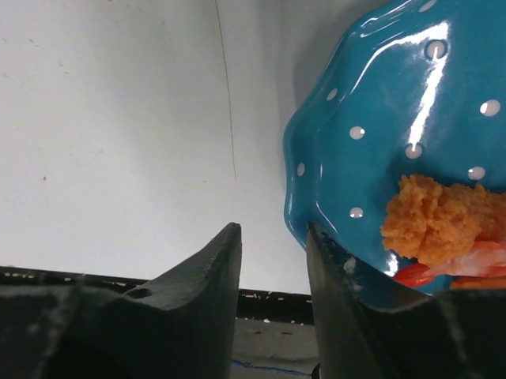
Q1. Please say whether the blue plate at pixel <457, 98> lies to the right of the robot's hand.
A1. Yes

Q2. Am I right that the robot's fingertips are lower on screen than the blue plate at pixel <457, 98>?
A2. Yes

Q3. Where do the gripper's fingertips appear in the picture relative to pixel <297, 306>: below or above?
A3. Above

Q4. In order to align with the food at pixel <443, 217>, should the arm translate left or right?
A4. Right

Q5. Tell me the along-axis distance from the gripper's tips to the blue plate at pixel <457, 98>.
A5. 4.7 cm

